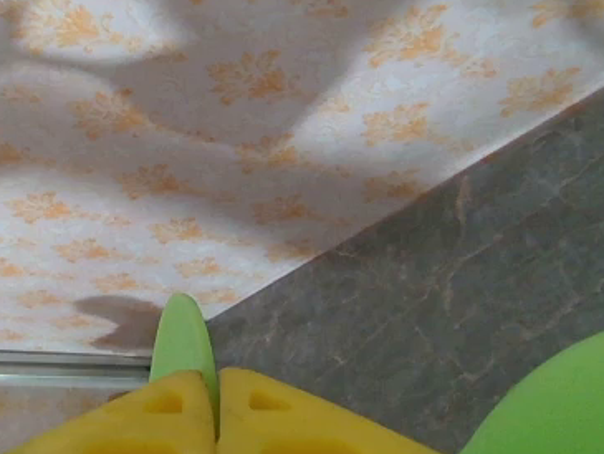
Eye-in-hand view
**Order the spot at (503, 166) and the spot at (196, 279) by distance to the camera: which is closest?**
The spot at (503, 166).

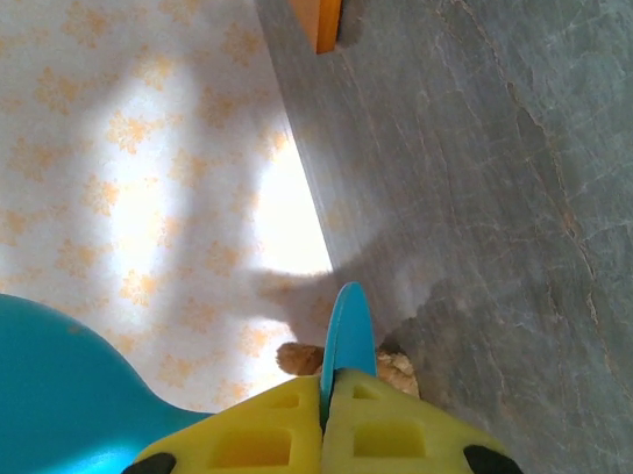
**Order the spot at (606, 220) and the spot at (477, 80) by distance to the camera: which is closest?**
The spot at (606, 220).

